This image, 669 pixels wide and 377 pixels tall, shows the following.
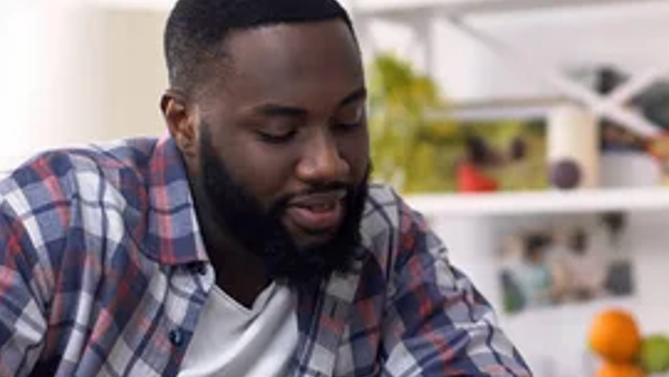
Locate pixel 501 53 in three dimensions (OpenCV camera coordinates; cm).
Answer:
(35, -28, 384)

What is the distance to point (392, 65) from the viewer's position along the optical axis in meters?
3.64

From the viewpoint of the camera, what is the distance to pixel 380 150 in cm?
366

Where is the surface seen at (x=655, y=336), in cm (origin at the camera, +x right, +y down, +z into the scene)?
(62, 29, 350)

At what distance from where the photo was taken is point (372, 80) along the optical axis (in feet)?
12.1

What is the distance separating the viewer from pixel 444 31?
156 inches

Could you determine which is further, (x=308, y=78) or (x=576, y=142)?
(x=576, y=142)

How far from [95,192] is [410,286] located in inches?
14.4

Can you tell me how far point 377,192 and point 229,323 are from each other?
0.26 m

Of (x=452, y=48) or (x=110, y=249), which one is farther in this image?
(x=452, y=48)

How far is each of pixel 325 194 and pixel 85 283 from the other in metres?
0.25

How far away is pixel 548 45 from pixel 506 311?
56 cm

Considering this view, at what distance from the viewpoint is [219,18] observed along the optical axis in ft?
6.25

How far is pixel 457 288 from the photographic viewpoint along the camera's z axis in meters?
1.98

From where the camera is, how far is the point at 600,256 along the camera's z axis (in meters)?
3.71

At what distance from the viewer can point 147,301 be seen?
1.82 meters

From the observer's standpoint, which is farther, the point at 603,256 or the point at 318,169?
the point at 603,256

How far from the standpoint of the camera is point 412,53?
3917 mm

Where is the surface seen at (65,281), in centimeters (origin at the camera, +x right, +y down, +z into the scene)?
(-25, 9, 175)

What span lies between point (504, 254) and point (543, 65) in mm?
404

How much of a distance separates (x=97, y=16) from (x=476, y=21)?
0.91 metres
